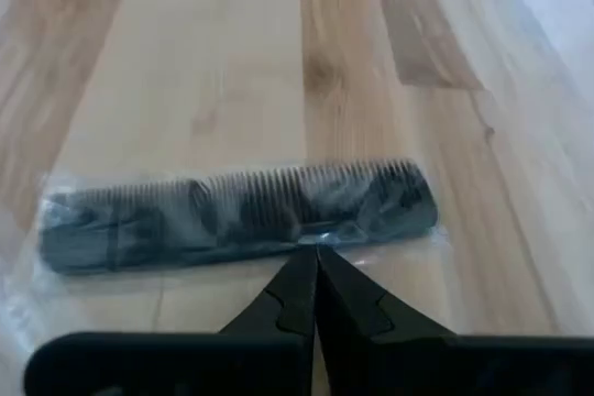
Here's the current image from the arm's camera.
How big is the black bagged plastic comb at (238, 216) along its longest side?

4.9 in

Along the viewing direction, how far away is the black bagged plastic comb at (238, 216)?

4.5 in

